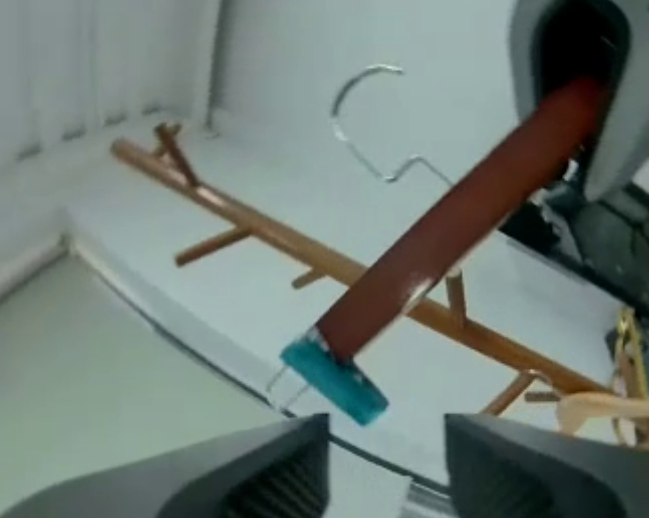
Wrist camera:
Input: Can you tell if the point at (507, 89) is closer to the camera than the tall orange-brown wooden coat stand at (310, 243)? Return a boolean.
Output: False
